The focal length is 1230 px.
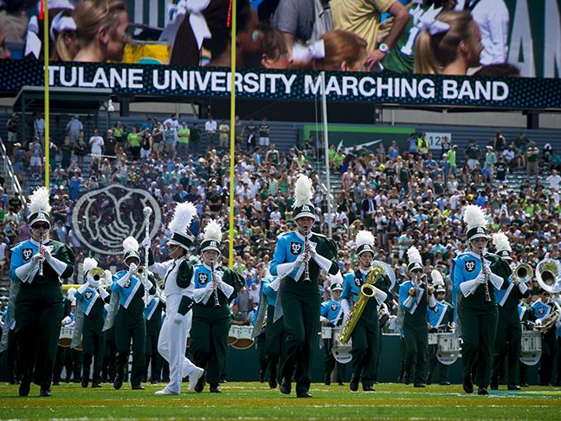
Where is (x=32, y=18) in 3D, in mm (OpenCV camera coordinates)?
(-8752, -6766, 43575)

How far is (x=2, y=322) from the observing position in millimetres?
26336

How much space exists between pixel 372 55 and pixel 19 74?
520 inches

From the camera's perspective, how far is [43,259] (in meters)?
14.5

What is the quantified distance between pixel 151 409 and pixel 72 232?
62.6ft

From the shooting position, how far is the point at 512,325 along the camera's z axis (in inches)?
769

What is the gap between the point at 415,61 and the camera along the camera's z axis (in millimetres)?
47711

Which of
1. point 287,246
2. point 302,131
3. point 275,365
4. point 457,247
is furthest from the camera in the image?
point 302,131

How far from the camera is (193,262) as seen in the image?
55.6 feet

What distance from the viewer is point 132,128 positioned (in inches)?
1596

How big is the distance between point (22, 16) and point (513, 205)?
60.7 ft

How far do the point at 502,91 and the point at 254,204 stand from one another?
17.2m

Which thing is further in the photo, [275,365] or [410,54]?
[410,54]

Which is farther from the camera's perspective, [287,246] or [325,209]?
[325,209]

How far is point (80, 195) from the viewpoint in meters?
32.4

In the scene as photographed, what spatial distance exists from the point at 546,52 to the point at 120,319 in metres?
33.2

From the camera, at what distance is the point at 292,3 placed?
4594 centimetres

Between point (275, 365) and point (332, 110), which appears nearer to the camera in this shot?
point (275, 365)

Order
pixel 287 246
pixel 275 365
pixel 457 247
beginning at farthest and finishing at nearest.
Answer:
pixel 457 247
pixel 275 365
pixel 287 246

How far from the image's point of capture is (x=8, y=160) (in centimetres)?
3698

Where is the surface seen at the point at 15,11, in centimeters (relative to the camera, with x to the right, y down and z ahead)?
(-936, -701, 4358)

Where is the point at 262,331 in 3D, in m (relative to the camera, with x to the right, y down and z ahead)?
(-0.34, 2.35, 23.98)

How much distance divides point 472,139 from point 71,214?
61.2 ft
